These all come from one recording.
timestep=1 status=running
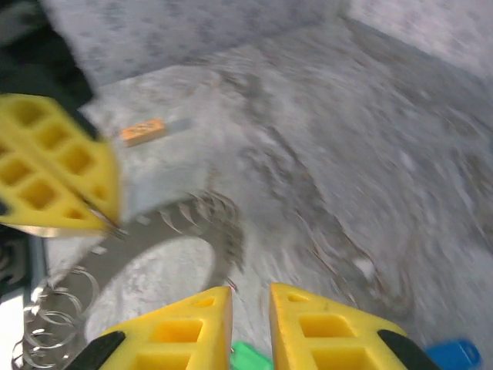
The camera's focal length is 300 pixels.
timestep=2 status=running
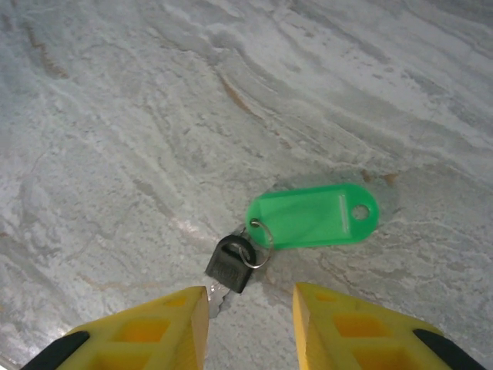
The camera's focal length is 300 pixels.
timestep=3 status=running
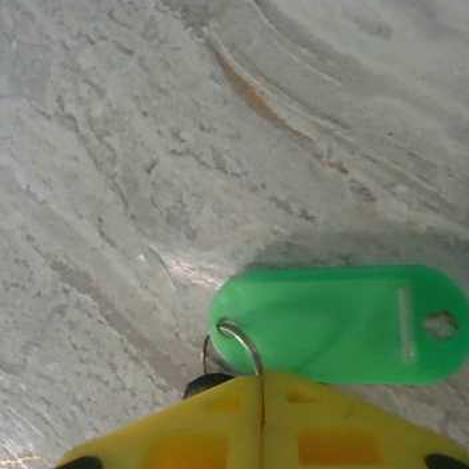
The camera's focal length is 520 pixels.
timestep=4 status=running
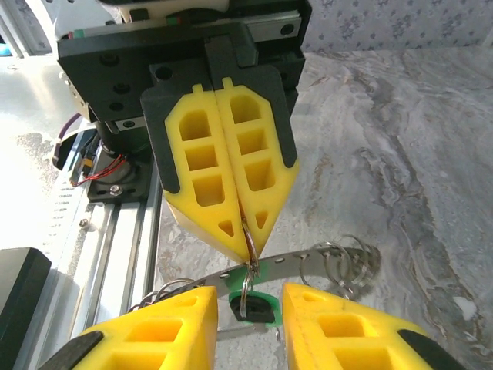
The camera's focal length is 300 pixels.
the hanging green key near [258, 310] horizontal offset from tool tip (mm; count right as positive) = 3
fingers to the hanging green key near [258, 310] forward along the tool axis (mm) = 14
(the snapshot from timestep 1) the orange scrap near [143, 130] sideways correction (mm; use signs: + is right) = -155
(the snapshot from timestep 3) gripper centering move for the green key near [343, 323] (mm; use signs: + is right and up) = (14, 12)
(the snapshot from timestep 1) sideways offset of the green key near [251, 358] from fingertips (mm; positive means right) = 3
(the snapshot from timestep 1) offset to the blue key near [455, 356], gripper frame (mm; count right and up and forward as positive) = (170, -160, 92)
